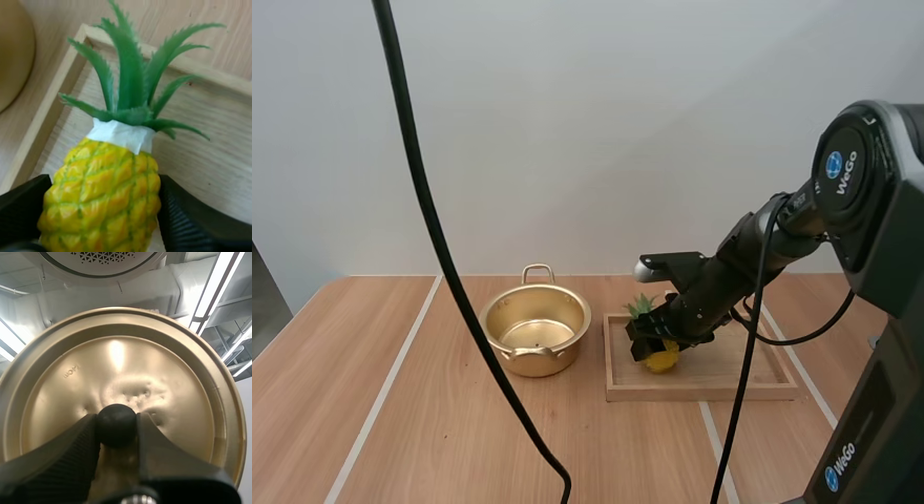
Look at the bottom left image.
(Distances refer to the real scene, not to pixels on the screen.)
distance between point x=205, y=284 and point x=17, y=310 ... 1.65 meters.
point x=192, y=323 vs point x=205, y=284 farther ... Point x=192, y=323.
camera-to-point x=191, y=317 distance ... 2.03 meters.
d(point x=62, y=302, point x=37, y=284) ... 0.62 meters.
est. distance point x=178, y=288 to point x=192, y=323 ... 0.38 meters.
